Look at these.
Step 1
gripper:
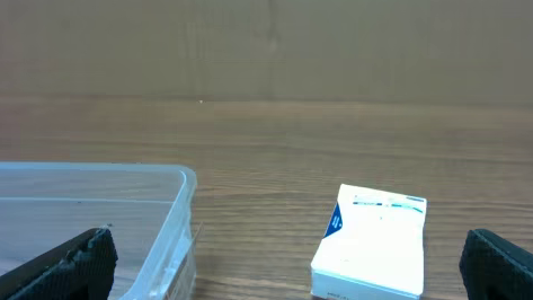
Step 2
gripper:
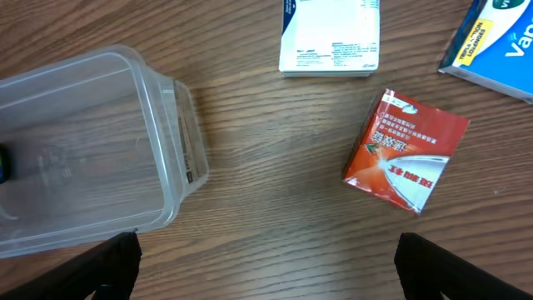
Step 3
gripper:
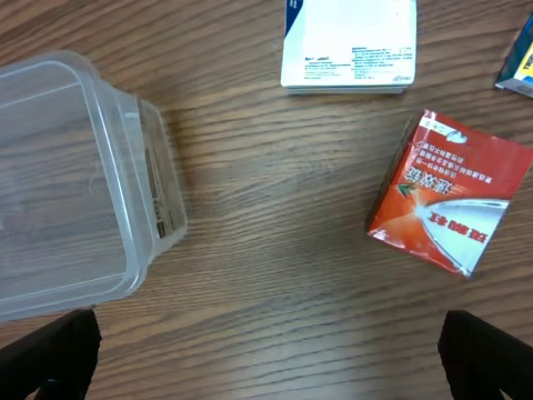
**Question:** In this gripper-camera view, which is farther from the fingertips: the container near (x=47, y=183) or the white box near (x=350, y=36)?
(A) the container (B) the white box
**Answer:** (A) the container

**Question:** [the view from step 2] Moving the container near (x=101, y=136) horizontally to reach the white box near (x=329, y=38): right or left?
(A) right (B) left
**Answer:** (A) right

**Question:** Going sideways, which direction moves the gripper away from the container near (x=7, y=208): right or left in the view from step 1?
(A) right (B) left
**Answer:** (A) right

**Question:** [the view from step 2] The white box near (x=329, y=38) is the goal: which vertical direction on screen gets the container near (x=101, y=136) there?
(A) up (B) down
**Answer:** (A) up

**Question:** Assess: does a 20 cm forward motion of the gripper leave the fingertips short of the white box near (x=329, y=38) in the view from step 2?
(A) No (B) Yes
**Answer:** (A) No

